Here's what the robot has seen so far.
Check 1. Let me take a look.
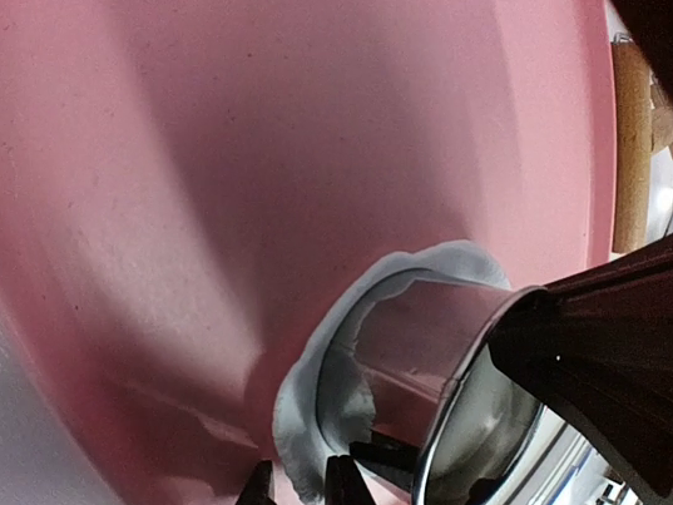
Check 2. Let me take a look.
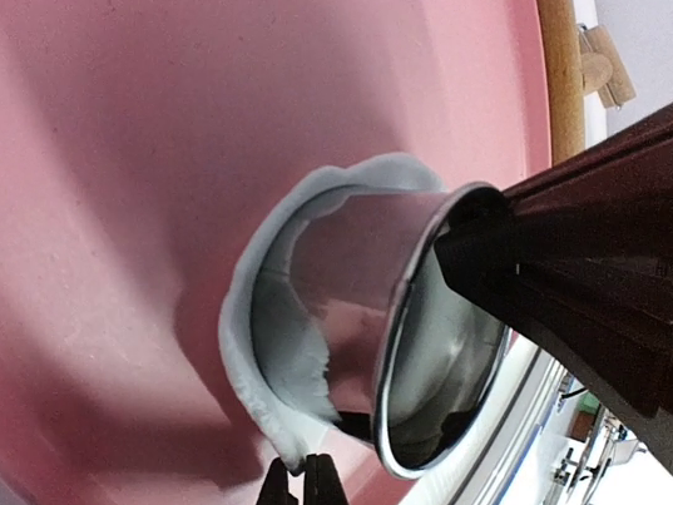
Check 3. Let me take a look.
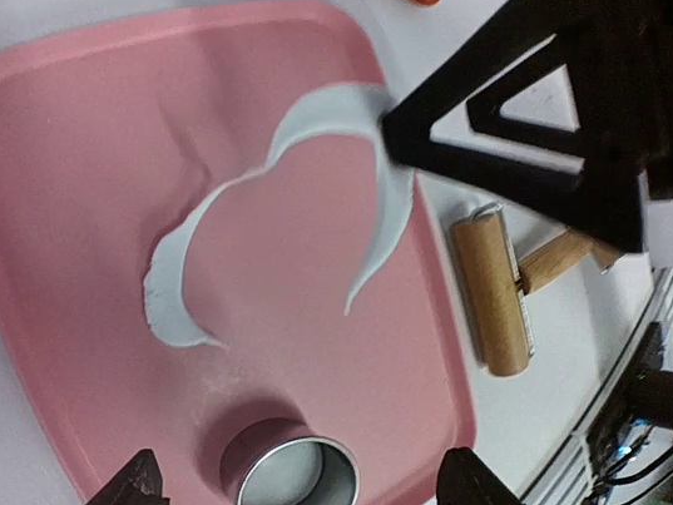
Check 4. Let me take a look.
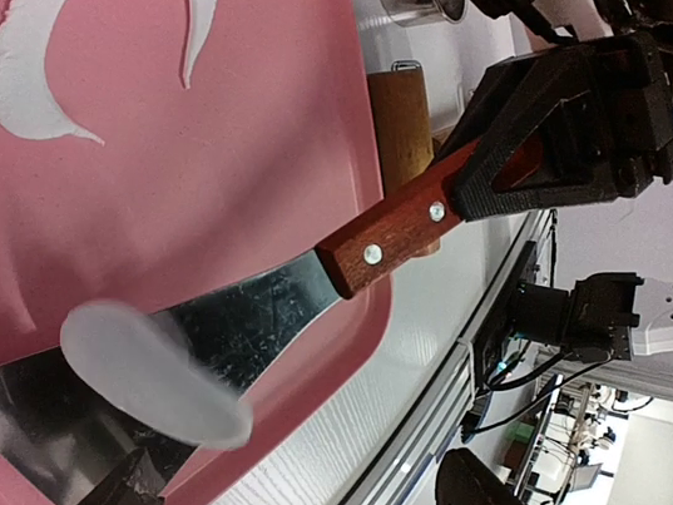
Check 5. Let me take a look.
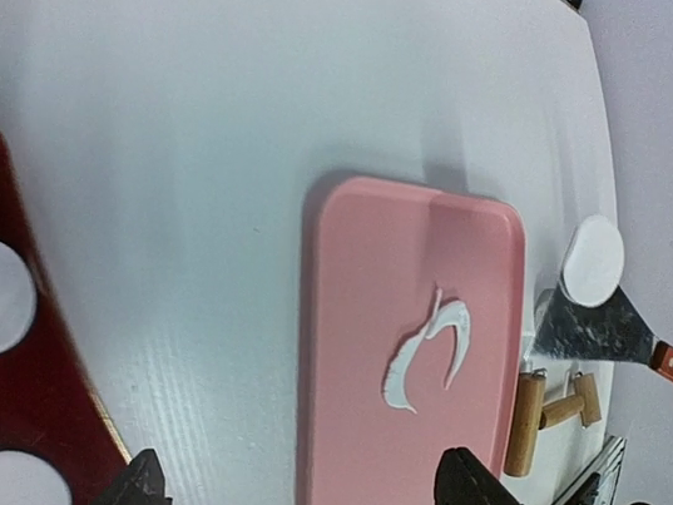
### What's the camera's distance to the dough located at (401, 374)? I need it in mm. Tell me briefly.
Depth: 287 millimeters.

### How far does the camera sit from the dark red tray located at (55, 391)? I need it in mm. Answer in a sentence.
The dark red tray located at (55, 391) sits about 165 millimeters away.

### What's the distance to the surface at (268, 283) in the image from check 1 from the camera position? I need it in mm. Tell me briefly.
84 millimeters, roughly.

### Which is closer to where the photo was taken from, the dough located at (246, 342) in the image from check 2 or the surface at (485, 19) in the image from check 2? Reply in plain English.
The dough located at (246, 342) in the image from check 2, I think.

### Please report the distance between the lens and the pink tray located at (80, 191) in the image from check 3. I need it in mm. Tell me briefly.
Maybe 160 millimeters.

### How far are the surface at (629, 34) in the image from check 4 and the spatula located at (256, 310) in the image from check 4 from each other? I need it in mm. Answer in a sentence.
My estimate is 177 millimeters.

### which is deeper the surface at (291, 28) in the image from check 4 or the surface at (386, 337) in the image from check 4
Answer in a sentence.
The surface at (386, 337) in the image from check 4 lies farther out.

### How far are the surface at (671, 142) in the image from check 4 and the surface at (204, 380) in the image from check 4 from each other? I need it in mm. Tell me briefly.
Looks like 200 millimeters.

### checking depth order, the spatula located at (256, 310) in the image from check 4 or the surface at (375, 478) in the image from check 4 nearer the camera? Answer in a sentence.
That would be the spatula located at (256, 310) in the image from check 4.

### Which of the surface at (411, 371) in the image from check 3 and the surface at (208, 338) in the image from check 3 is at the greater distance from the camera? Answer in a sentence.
That's the surface at (411, 371) in the image from check 3.

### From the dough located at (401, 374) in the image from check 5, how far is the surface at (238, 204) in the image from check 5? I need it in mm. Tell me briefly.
Close to 161 millimeters.

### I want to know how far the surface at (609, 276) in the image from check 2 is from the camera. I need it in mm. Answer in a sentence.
The surface at (609, 276) in the image from check 2 sits about 80 millimeters away.

